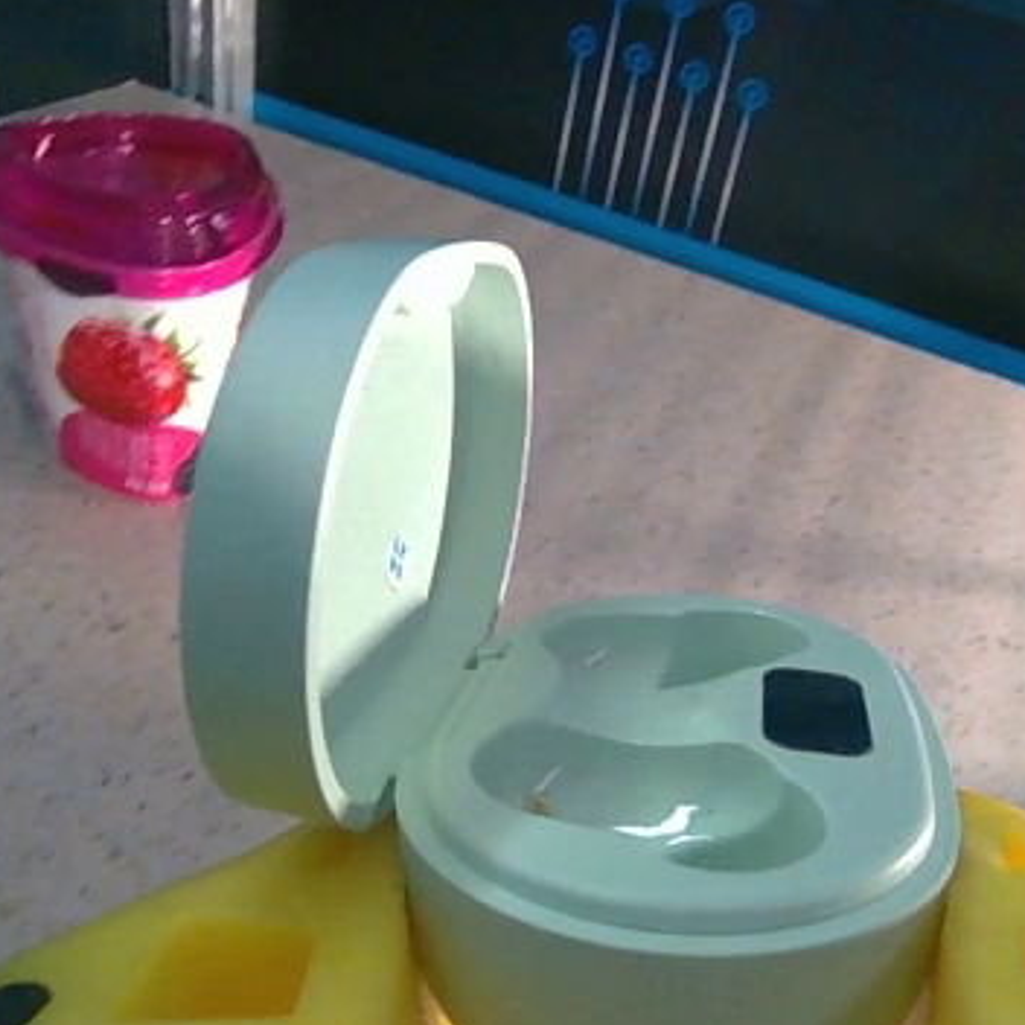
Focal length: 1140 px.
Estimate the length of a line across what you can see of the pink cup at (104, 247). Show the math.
True size ≈ 10.8 cm
Opposite edges: (44, 415), (153, 114)
Size in the image = √((153 - 44)² + (415 - 114)²) = 320 px
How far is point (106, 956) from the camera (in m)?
0.064
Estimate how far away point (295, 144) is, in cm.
69.2
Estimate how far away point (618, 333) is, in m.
0.575
